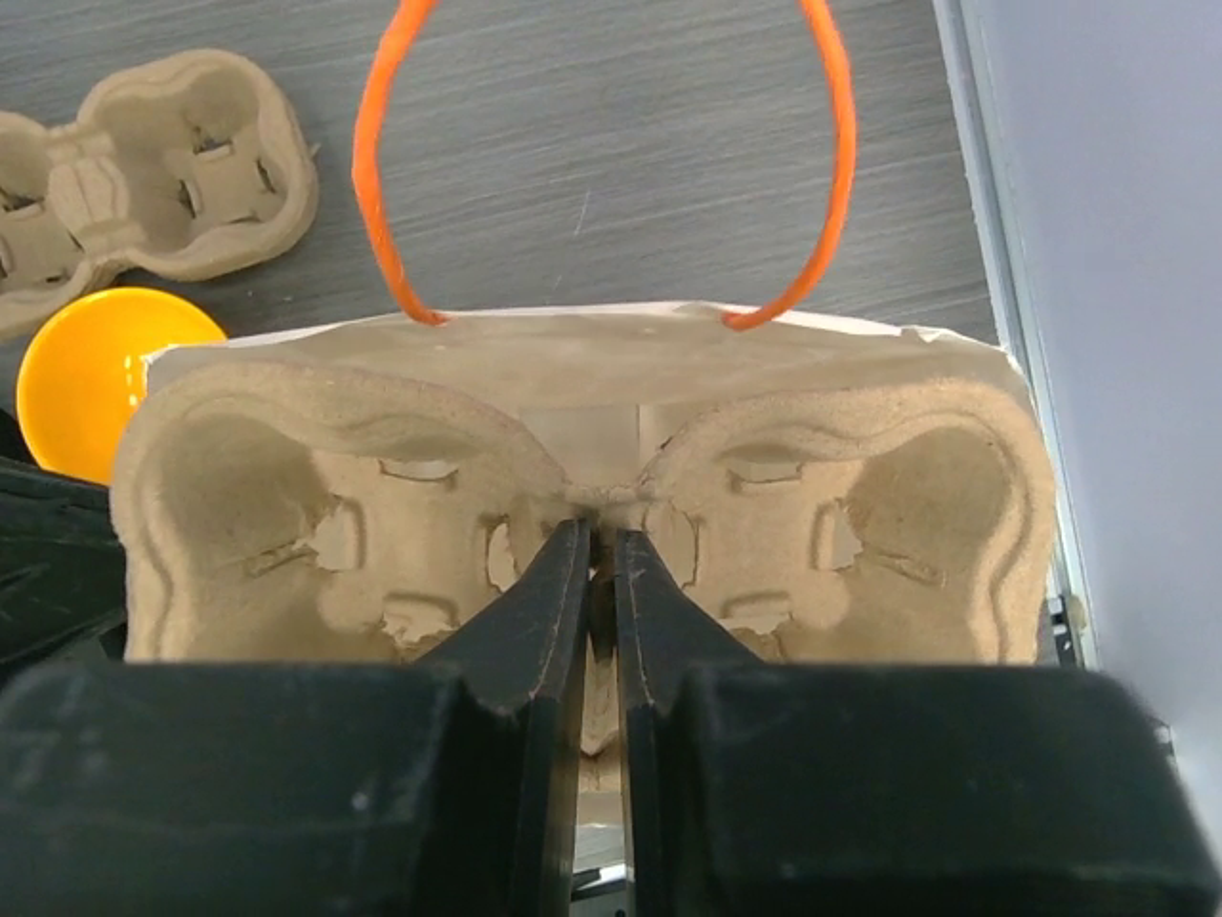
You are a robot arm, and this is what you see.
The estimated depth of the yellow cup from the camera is 0.39 meters.
